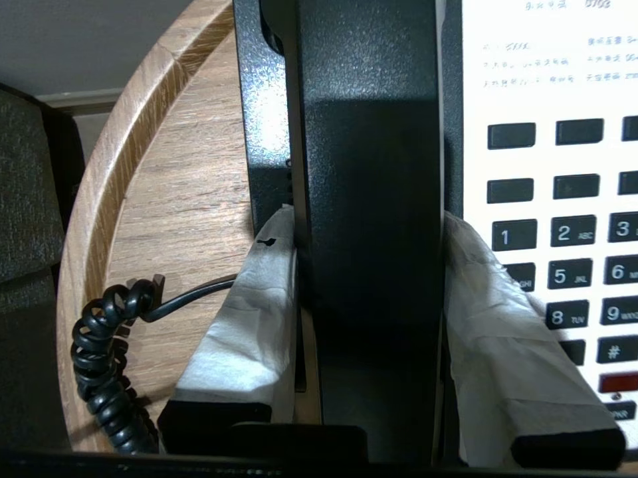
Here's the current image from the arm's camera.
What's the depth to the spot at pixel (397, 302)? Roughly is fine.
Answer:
117mm
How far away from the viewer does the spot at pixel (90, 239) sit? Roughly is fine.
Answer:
182mm
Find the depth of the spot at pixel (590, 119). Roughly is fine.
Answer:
132mm
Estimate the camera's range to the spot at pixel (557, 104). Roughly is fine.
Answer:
132mm
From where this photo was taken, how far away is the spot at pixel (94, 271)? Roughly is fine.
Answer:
184mm
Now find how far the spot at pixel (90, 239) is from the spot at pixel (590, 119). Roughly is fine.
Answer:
190mm
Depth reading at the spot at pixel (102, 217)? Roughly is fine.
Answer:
183mm
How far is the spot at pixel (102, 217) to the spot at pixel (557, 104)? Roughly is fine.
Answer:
176mm
